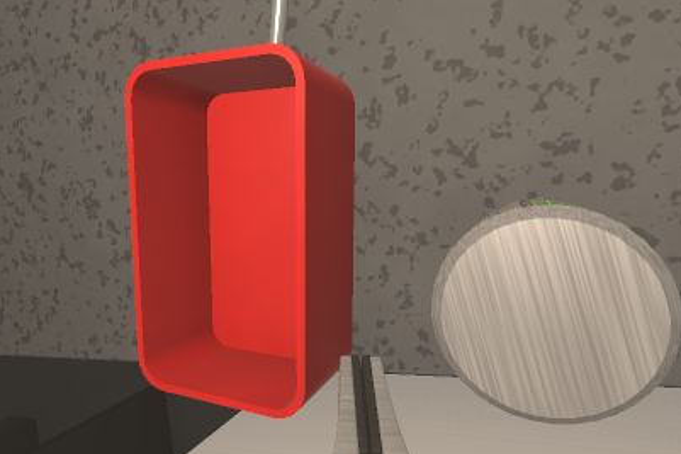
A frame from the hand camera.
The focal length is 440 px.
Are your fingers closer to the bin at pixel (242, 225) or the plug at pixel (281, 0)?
bin
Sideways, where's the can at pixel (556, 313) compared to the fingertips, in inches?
right: 2.5
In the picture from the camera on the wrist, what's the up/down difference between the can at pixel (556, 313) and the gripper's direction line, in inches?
up: 0.3
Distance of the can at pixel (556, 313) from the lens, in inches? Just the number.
5.5
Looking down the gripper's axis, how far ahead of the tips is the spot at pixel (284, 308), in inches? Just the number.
5.9
